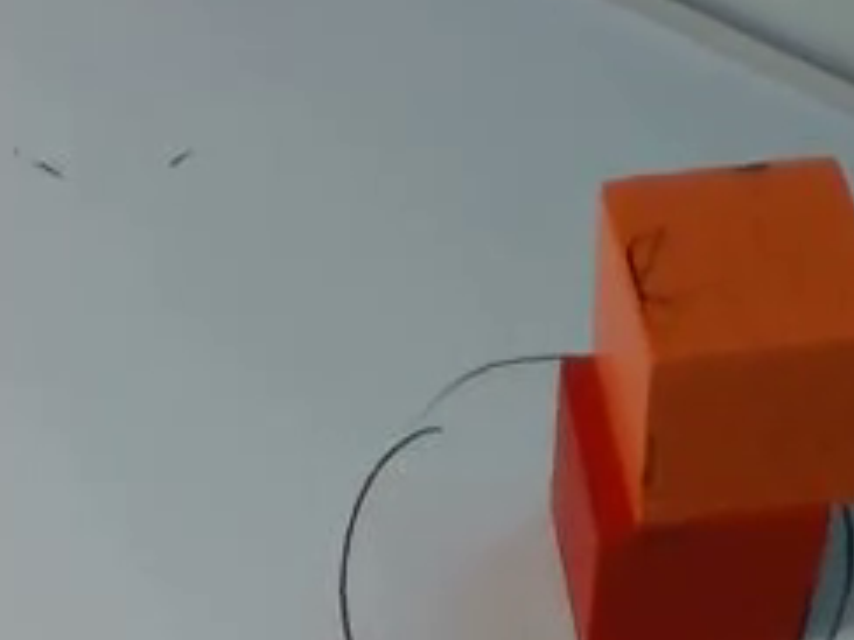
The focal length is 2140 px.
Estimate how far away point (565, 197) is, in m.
0.587
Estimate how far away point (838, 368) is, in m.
0.418
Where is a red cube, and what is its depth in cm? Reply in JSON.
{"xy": [691, 585], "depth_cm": 46.5}
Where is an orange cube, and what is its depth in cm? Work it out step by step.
Position in the image: (743, 330)
Edges: (728, 169), (768, 510)
Span in pixels = sqrt((768 - 728)^2 + (510 - 169)^2) = 343 px
Real span ≈ 7.0 cm
Distance = focal length * real span / span in pixels = 2140 * 7.0 / 343 = 43.7 cm
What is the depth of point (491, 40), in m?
0.632
